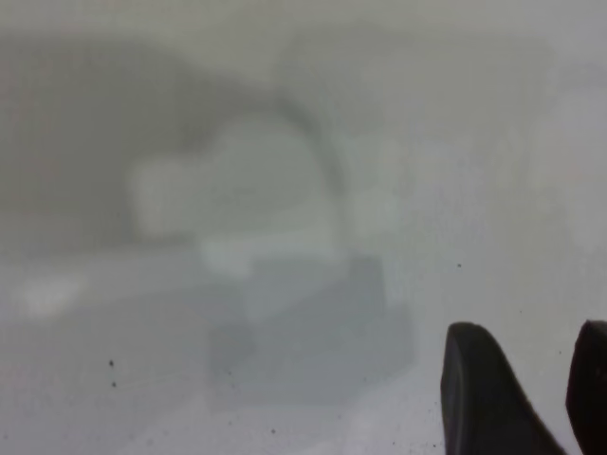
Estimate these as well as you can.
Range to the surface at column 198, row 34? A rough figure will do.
Approx. 14 centimetres

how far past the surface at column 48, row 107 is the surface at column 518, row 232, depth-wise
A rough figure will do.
Approx. 7 centimetres

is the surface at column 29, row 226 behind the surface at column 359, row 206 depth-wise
No

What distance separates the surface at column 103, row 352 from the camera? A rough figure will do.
Approx. 15 centimetres

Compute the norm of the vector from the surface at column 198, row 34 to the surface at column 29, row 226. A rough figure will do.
Approx. 6 centimetres

